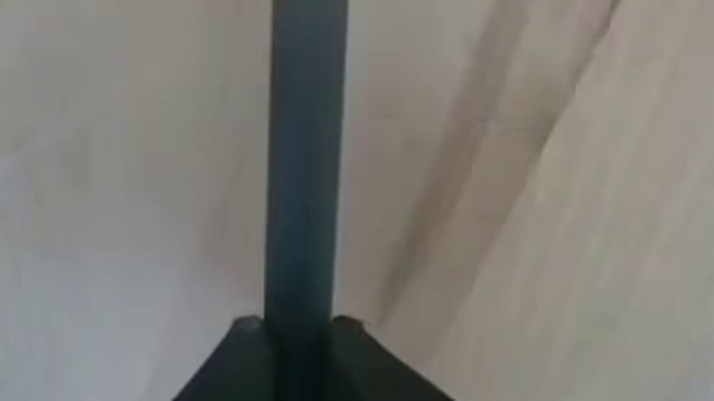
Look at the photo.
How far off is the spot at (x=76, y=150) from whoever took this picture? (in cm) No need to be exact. 11 cm.
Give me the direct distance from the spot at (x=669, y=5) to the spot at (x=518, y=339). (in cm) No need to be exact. 6 cm.
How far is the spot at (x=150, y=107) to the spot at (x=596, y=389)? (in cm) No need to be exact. 9 cm.
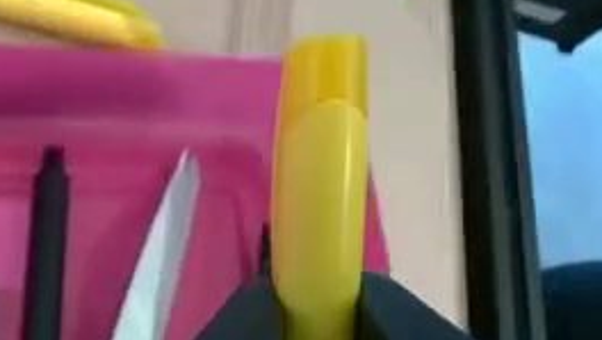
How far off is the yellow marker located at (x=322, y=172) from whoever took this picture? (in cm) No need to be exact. 9 cm.
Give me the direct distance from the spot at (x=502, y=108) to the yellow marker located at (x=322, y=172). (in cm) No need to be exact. 22 cm.
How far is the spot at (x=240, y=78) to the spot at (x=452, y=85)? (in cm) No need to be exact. 11 cm.
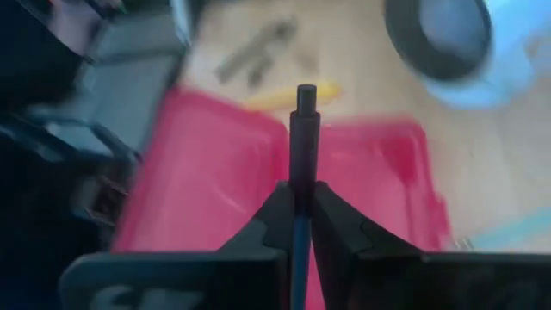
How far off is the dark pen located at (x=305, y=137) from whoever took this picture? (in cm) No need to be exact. 9 cm.
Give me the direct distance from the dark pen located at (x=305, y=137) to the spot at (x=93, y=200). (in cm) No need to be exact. 33 cm.
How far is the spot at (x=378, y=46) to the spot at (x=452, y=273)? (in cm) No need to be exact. 40 cm.
